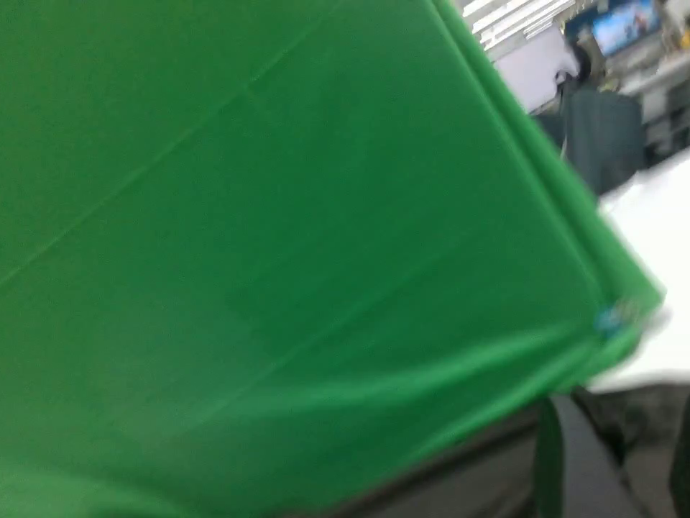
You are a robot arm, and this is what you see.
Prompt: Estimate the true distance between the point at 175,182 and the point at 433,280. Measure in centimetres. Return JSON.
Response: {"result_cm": 28.2}

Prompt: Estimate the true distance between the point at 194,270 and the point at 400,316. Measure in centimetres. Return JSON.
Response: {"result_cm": 22.4}

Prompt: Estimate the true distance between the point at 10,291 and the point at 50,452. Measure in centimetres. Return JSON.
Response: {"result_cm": 19.9}

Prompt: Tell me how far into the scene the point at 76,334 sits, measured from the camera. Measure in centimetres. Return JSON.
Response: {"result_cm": 72.0}

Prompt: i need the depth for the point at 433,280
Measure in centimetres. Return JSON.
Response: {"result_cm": 69.0}

